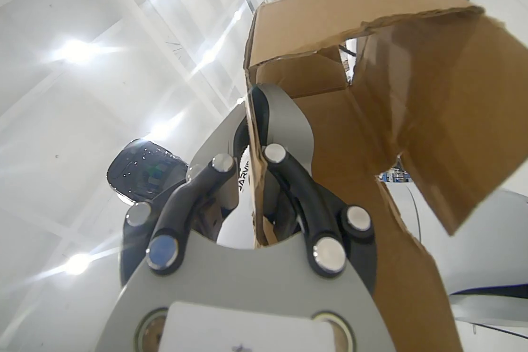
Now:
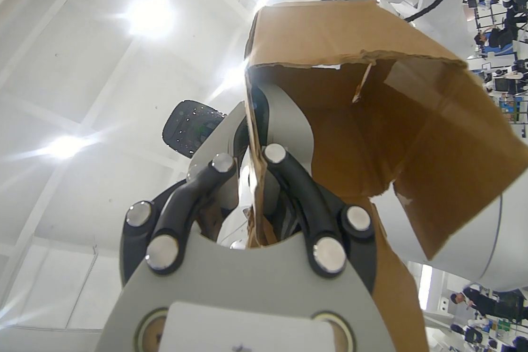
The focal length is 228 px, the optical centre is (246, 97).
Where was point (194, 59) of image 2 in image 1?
[121, 107]
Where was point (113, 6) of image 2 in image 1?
[37, 34]
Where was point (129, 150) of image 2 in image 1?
[12, 205]
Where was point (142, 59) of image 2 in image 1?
[59, 96]
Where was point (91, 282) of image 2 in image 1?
out of view
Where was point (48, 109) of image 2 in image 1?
out of view
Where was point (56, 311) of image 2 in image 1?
out of view
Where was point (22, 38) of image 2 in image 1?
out of view
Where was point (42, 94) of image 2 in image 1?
out of view
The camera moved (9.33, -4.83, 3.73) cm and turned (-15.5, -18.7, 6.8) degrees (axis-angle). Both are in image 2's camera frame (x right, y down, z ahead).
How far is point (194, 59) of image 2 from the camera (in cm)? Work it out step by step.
In image 1: (121, 107)
Lens distortion: too large to triangulate
Depth ≈ 416.6 cm
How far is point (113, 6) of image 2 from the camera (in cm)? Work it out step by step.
In image 1: (37, 34)
Lens distortion: too large to triangulate
Depth ≈ 355.0 cm
